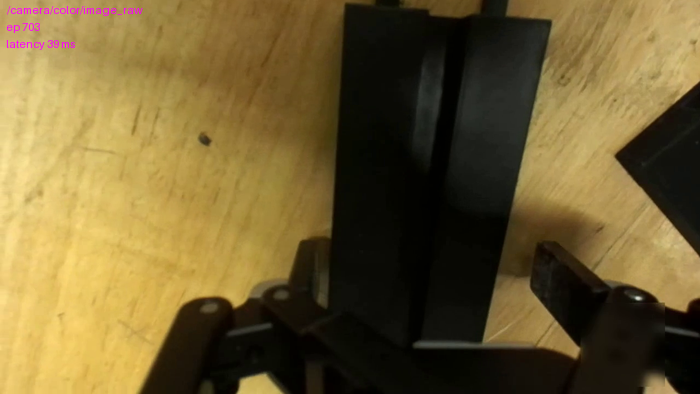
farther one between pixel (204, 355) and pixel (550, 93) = Pixel (550, 93).
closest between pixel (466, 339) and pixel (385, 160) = Pixel (385, 160).
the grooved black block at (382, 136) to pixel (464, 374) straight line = 8.0 cm.
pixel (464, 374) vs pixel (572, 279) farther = Pixel (572, 279).
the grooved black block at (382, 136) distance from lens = 13.6 cm.
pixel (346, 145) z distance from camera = 13.7 cm.
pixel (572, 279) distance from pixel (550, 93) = 6.5 cm.
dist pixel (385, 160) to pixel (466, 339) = 8.3 cm.
